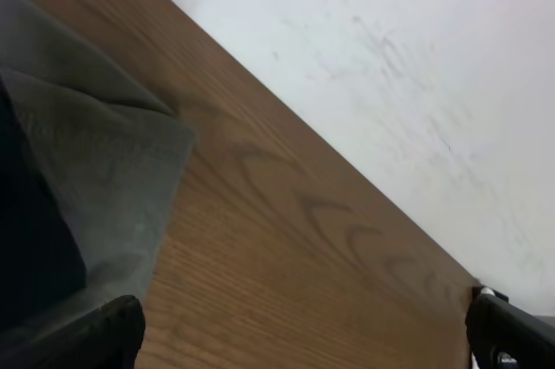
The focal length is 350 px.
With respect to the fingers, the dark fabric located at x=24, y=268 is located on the left.
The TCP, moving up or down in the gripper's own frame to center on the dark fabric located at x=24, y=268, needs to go 1.6 inches down.
